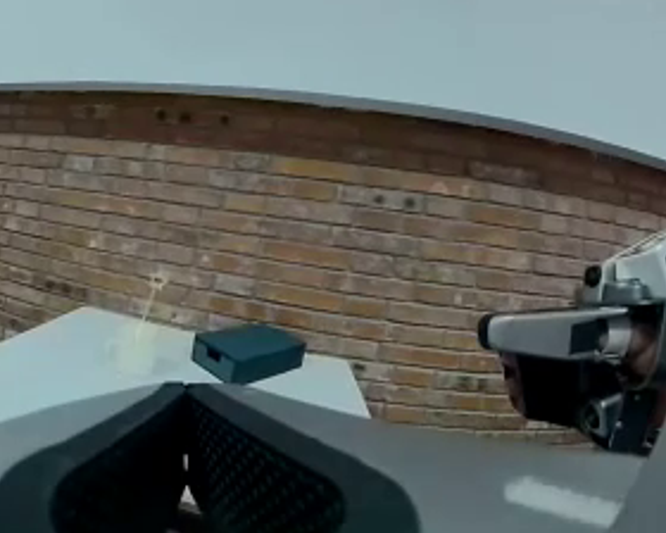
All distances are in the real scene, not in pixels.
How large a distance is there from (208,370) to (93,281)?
49.9cm

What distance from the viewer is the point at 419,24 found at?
838 millimetres

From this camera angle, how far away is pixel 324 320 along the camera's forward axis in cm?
103.6

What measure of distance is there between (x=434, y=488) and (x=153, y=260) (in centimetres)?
102.9

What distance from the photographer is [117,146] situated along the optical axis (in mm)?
889

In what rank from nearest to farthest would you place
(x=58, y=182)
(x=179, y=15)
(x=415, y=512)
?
1. (x=415, y=512)
2. (x=179, y=15)
3. (x=58, y=182)

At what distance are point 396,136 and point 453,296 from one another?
1.517 ft

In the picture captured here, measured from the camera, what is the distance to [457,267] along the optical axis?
1072 millimetres

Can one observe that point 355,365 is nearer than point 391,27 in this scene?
No

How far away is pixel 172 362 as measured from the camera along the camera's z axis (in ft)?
2.518

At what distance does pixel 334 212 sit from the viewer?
3.296ft

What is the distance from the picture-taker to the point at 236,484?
0.080 meters

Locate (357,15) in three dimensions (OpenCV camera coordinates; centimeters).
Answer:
(10.7, -61.0, 81.3)

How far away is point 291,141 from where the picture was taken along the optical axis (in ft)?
3.165

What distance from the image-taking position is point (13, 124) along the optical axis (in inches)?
32.00

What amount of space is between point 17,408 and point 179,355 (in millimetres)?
421

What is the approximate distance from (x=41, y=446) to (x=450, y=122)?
1133 mm

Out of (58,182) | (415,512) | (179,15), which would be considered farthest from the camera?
(58,182)

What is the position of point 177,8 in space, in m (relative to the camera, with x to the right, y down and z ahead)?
(-0.354, -0.685, 0.738)

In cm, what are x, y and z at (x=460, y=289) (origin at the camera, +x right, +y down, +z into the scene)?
(35.6, 6.5, 108.0)

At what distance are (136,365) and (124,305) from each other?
1.312 feet

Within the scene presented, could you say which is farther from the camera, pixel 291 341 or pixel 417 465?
pixel 291 341

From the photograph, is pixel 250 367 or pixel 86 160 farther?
pixel 86 160
